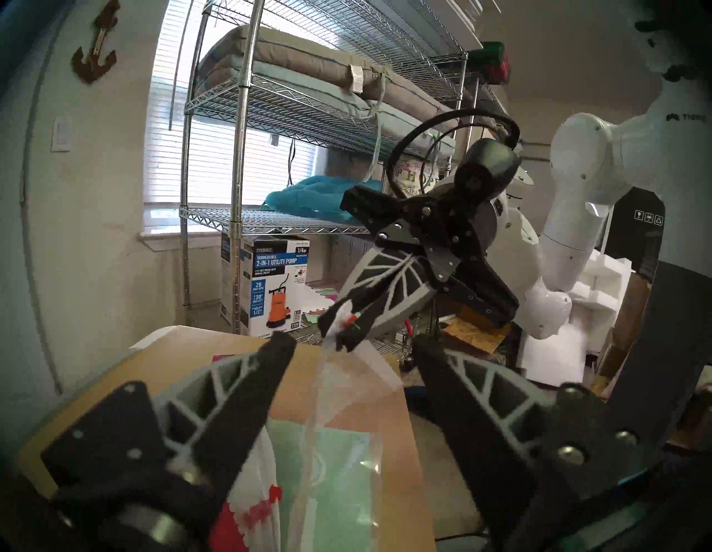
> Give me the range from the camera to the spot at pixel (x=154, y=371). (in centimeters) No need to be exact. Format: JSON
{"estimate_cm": 40}
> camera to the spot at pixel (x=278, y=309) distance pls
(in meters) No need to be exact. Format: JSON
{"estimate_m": 0.91}
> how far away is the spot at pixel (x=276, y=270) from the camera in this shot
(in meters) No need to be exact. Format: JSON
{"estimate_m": 0.86}
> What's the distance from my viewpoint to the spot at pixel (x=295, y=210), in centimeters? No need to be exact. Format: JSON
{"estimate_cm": 116}
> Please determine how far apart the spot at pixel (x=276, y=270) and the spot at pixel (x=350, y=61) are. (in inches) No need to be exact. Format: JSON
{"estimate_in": 29}
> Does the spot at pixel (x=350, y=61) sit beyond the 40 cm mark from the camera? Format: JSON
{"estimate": true}
